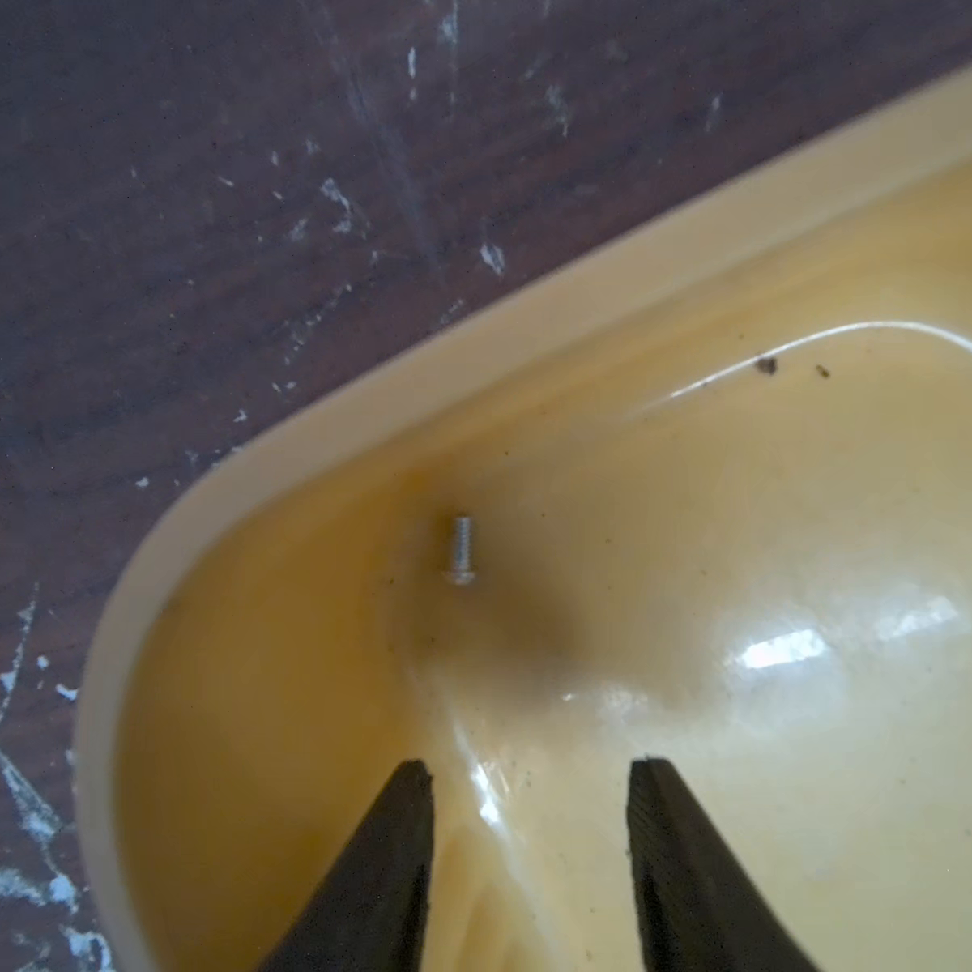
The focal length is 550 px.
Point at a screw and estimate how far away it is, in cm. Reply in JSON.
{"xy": [461, 575], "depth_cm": 12.1}
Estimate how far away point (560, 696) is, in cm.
12.3
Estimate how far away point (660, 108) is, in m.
0.103
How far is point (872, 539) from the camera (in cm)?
11.0
